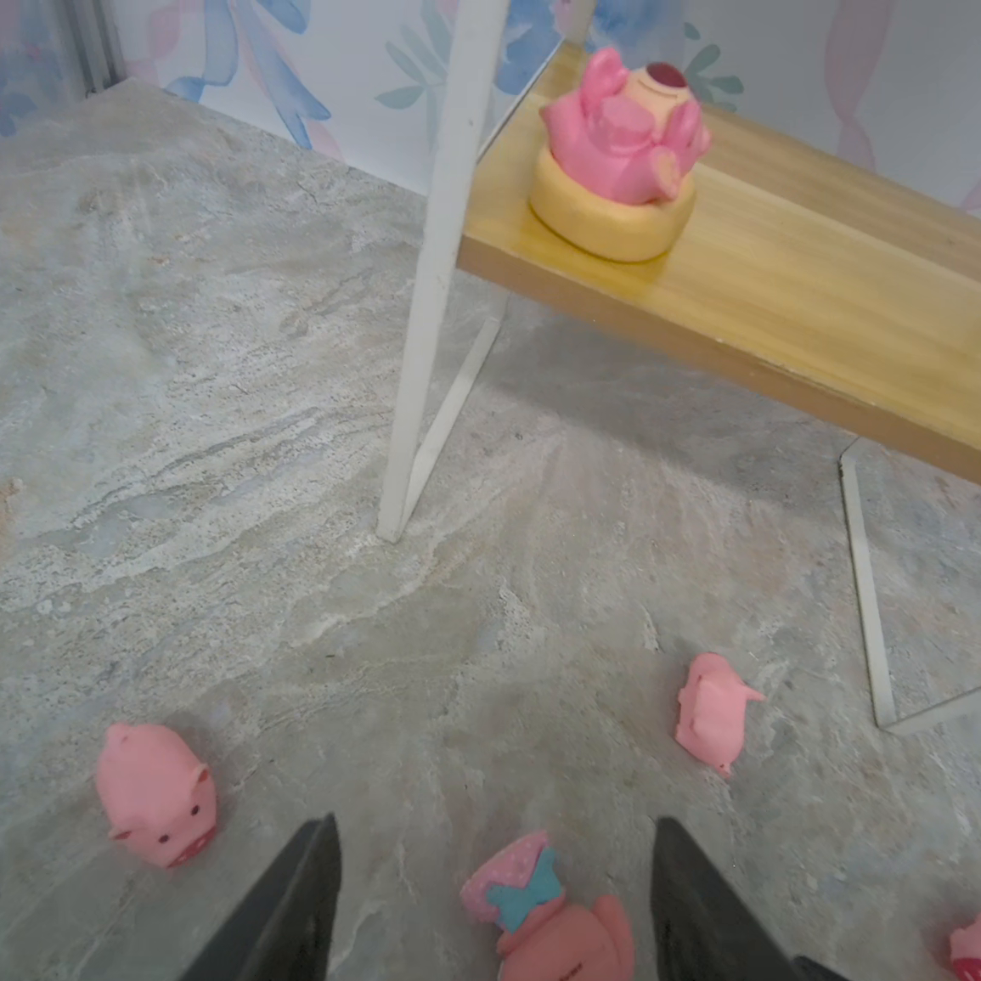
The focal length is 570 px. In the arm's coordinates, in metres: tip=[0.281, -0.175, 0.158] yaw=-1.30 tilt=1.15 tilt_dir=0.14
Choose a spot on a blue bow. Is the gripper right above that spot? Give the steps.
Blue bow: at (521, 896)
Where the gripper would land: (387, 923)
Offset right in the picture ≈ 0.041 m
Offset up in the picture ≈ 0.005 m
Picture right, in the arm's axes = (cos(yaw), sin(yaw)) = (cos(-1.30), sin(-1.30)) = (0.267, -0.964)
Picture up, in the arm's axes = (-sin(yaw), cos(yaw)) = (0.964, 0.267)
Move = offset right × picture right + offset up × picture up = 0.041 × (0.267, -0.964) + 0.005 × (0.964, 0.267) = (0.016, -0.038) m
New position = tip + move = (0.281, -0.175) + (0.016, -0.038) = (0.297, -0.213) m
Distance to move = √(0.016² + (-0.038)²) = 0.041 m
Lined up (within 0.02 m)? 0.041 ≥ 0.02, so no
